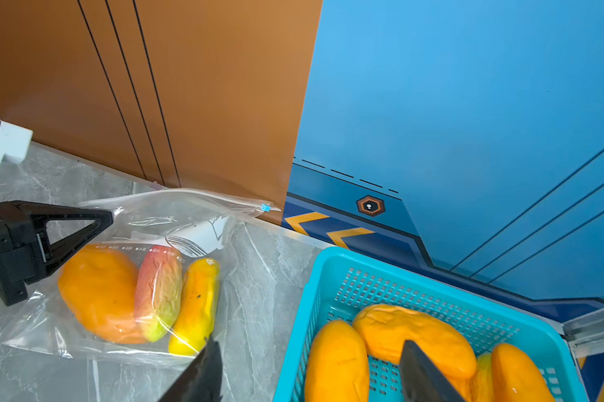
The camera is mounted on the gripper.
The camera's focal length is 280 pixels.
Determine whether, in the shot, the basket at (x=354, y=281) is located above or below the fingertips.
Above.
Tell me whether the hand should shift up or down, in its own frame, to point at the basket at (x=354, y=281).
Down.
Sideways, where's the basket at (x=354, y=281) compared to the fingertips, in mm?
Right by 59 mm.
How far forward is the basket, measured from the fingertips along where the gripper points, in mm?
Around 245 mm.
